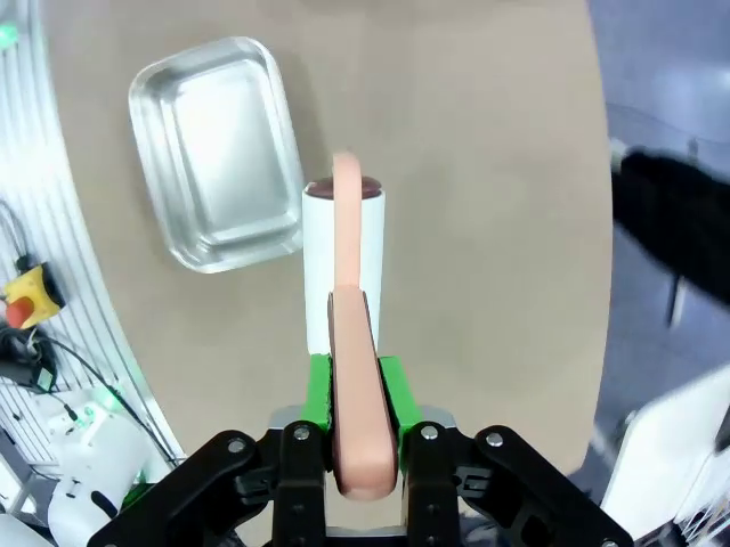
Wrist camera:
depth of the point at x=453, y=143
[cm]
Approximately 39.0 cm.
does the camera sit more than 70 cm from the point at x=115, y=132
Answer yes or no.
No.
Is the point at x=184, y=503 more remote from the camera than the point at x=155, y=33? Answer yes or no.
No.
